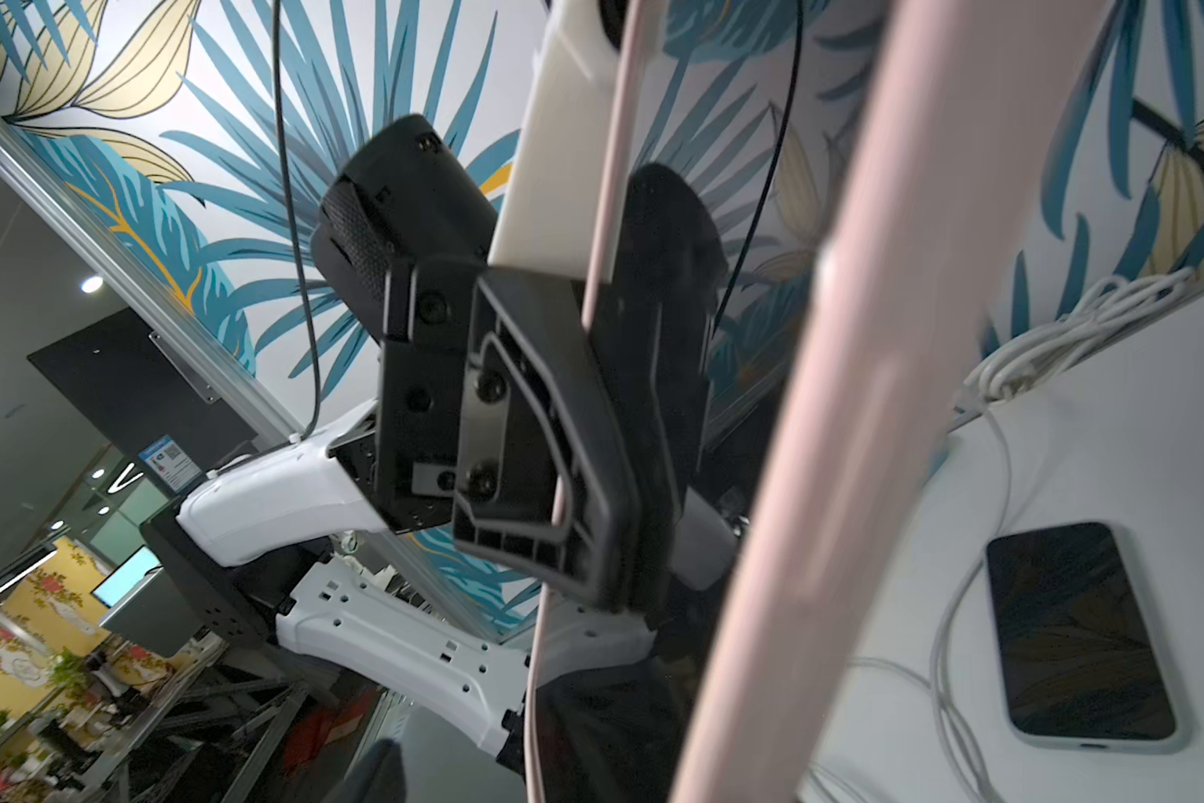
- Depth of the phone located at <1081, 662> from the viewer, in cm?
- Roughly 31.8 centimetres.
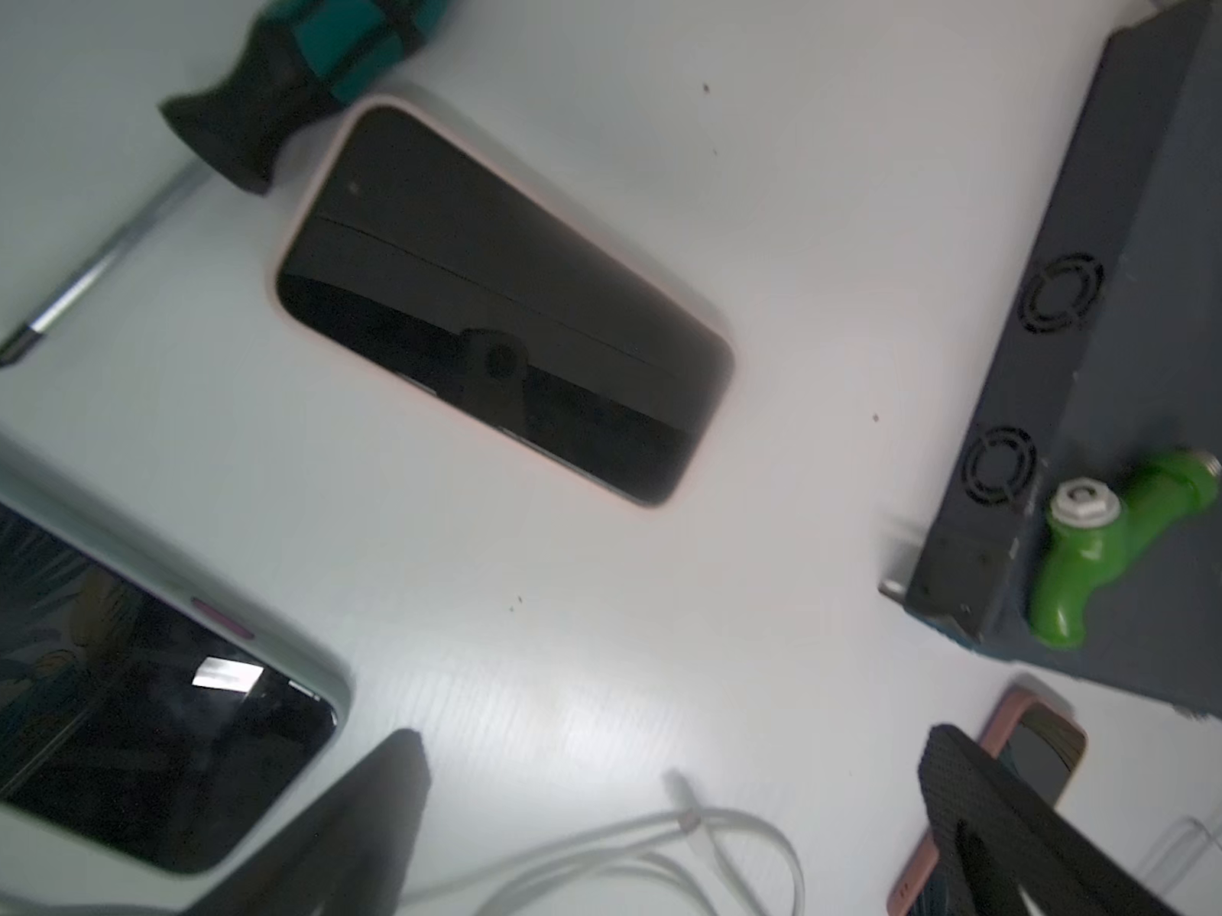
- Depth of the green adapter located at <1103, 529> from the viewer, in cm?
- Roughly 20.5 centimetres.
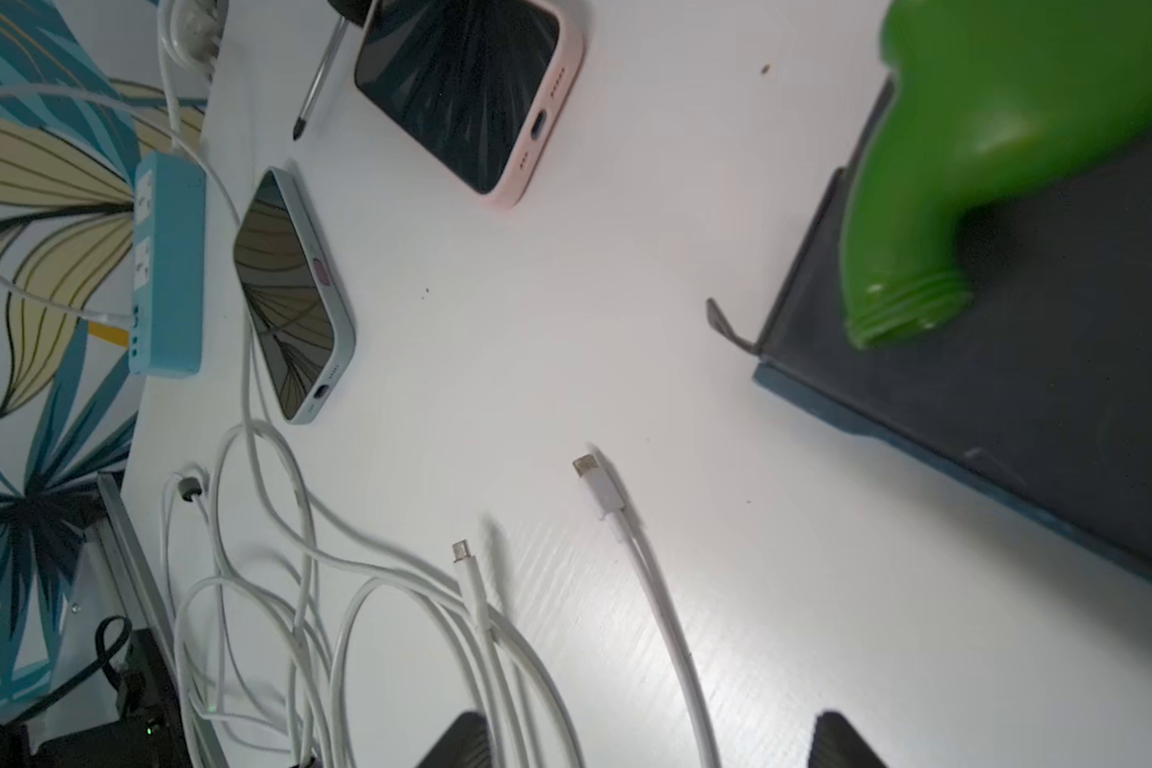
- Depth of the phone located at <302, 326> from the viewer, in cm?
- Roughly 31.2 centimetres.
